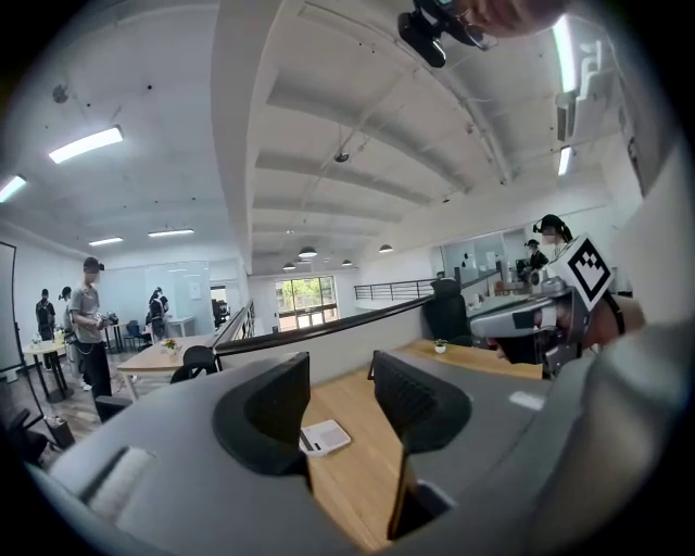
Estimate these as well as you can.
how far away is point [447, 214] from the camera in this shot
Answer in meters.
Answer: 4.941 meters
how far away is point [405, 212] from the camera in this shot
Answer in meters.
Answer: 6.115 meters
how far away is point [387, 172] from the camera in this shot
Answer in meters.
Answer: 3.682 meters
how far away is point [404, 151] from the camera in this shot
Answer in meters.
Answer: 2.583 meters
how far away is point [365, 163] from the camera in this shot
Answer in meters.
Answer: 3.311 meters
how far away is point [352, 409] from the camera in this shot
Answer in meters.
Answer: 0.516 meters
